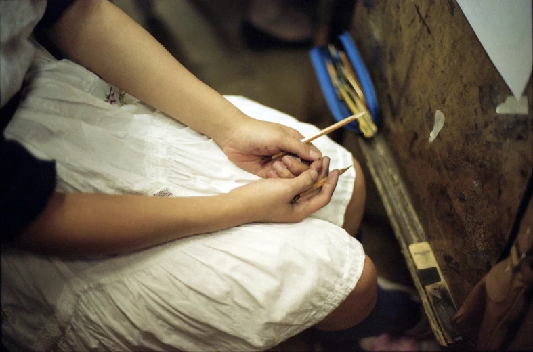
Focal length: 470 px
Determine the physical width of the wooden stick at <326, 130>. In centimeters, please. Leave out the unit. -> 0.8
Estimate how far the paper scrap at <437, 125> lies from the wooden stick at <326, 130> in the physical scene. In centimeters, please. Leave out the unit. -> 15.6
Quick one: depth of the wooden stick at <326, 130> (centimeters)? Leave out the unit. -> 67.5
